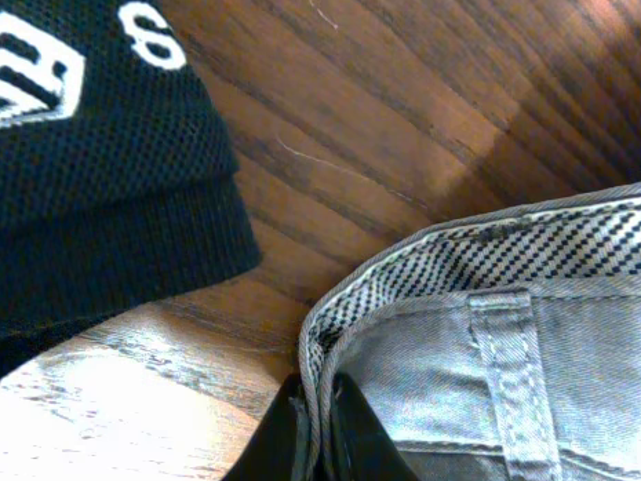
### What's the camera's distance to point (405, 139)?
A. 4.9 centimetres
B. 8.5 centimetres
B

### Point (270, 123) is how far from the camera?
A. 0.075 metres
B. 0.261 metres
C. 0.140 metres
A

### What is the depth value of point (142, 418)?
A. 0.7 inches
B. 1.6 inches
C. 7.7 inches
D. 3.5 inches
D

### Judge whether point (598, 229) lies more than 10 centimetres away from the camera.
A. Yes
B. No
B

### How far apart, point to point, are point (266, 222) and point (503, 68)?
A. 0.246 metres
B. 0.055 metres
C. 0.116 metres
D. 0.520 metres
B

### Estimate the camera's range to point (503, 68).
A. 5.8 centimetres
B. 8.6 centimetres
B

